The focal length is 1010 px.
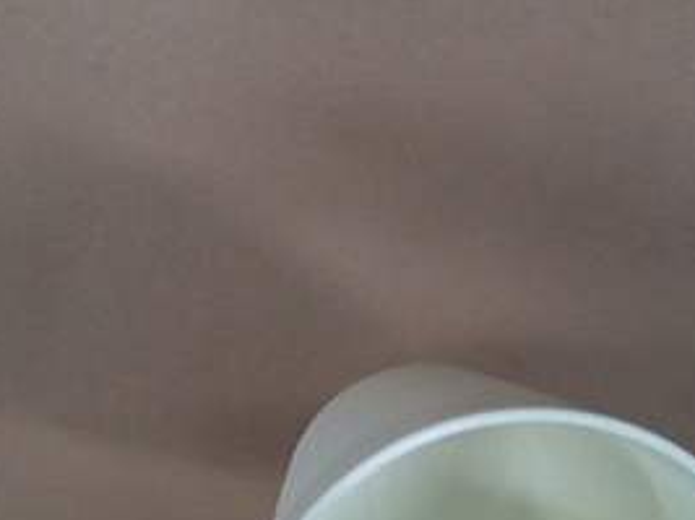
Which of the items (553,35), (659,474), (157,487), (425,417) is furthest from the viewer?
(157,487)

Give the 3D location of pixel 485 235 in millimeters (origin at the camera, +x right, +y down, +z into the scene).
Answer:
(35, -6, 256)

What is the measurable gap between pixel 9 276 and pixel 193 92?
0.068 meters

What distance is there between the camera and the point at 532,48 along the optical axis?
24.6 centimetres

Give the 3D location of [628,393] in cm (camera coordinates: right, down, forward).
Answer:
(7.3, 3.5, 26.6)

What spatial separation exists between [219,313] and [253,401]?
2.6 centimetres

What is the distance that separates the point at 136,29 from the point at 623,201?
12.8 cm

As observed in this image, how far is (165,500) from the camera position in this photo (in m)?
0.273

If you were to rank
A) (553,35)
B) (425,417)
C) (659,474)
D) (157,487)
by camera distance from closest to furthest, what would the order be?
(425,417) → (659,474) → (553,35) → (157,487)

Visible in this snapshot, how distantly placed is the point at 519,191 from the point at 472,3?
0.156ft

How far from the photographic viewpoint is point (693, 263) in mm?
258

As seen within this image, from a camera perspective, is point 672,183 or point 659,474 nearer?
point 659,474

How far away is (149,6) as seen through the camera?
244 mm

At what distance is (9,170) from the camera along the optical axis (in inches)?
9.96

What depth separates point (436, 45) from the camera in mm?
246

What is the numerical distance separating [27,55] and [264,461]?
0.121 metres

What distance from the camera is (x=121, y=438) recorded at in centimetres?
26.9

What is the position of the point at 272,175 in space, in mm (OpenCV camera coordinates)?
(-19, -21, 253)

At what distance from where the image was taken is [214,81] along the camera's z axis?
248 millimetres

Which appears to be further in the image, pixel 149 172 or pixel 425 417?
pixel 149 172

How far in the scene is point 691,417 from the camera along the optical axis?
26.7 cm

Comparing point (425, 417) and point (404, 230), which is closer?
point (425, 417)

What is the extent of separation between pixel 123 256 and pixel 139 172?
0.072ft
